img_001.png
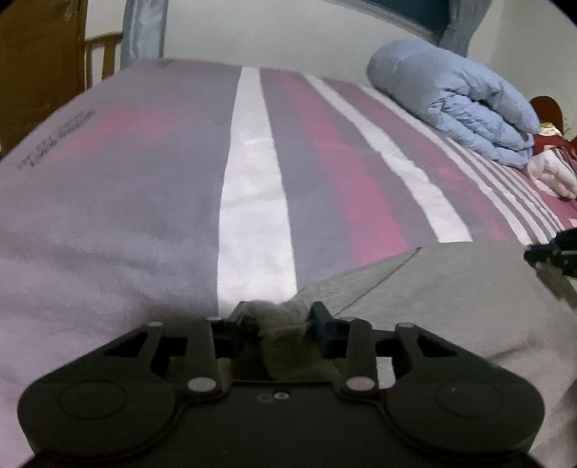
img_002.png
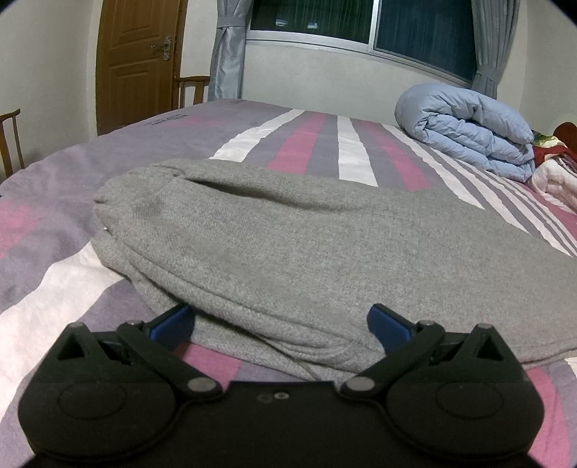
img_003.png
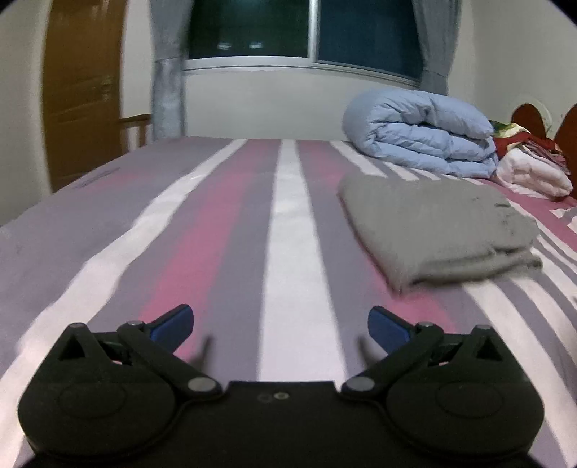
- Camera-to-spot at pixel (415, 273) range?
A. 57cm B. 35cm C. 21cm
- C.
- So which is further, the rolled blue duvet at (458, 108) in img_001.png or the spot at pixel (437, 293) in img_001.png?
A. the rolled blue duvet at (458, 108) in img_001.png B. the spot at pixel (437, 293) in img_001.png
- A.
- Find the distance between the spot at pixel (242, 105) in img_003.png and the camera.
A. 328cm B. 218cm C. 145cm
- C.
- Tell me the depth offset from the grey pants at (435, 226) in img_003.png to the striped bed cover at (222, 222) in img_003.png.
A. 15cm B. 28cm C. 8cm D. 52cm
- C.
